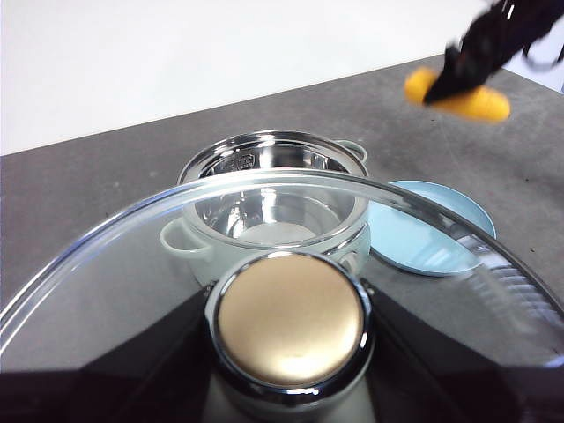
What's the camera depth reading for the lid at (292,326) (m)? Leave out the unit.
0.091

how far away is the spot at (163,113) from the lid at (292,326)
Answer in m. Leave out the unit.
0.882

Distance of the spot at (404,367) from the lens (m)? Leave out the unit.
0.089

